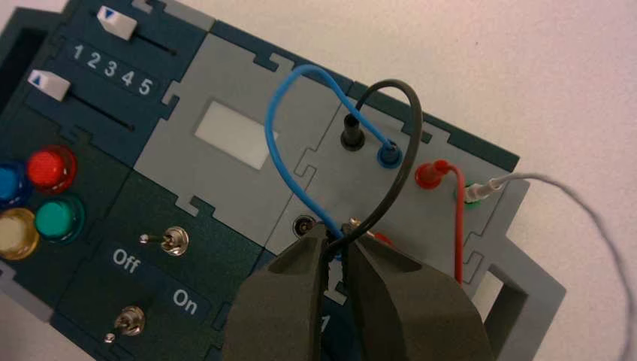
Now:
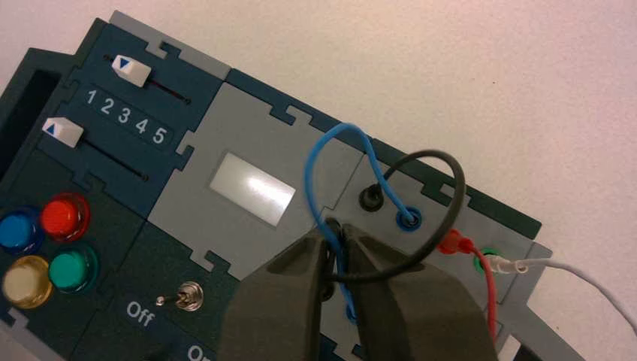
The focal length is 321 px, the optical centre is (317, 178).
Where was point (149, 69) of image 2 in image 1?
[134, 22]
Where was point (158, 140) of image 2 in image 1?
[144, 91]
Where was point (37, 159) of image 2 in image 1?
[23, 114]
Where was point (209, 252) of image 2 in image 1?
[195, 197]
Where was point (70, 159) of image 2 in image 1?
[57, 113]
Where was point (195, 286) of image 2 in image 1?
[181, 230]
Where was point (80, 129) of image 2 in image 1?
[67, 83]
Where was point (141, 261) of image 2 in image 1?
[127, 209]
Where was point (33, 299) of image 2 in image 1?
[18, 250]
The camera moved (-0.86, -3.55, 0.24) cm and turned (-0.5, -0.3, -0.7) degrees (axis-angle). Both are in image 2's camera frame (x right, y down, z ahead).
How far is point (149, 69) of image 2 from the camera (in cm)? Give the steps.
Match in image 1: (134, 22)
Lens distortion: small
With the camera's turn undone = (134, 22) rotated by (0.5, 0.3, 0.7) degrees = (137, 17)
Shift in y = 17 - 69 = -52 px
Pixels from centre = 17 - 178 = -161 px
Depth = (focal length * move down - pixels from centre * move ahead) / shift = (321 * (-3.55) - (-161) * 0.24) / (-52) = (-1139.55 - (-38.64)) / (-52) = -1100.91 / (-52) = 21.2 cm
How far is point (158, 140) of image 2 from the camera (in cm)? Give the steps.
Match in image 1: (144, 91)
Lens distortion: small
With the camera's turn undone = (144, 91) rotated by (0.5, 0.3, 0.7) degrees = (147, 86)
Shift in y = 86 - 140 = -54 px
Pixels from centre = 86 - 178 = -92 px
Depth = (focal length * move down - pixels from centre * move ahead) / shift = (321 * (-3.55) - (-92) * 0.24) / (-54) = (-1139.55 - (-22.08)) / (-54) = -1117.47 / (-54) = 20.7 cm
